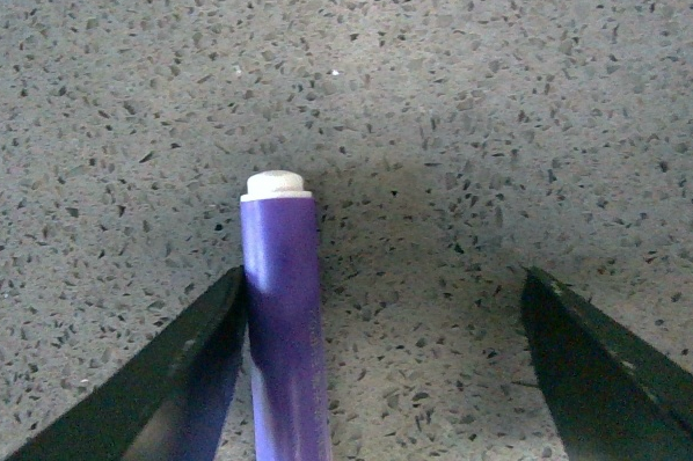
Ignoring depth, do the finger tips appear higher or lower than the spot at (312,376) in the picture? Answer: Higher
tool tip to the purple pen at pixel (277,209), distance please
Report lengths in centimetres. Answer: Around 2.9 centimetres
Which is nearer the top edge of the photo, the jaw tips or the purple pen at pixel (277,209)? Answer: The purple pen at pixel (277,209)
